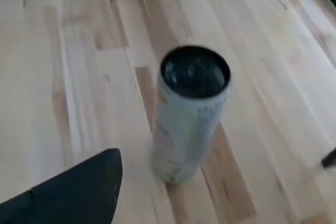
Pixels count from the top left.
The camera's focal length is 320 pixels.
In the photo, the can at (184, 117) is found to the left of the gripper.
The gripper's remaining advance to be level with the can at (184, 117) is 13.4 cm.
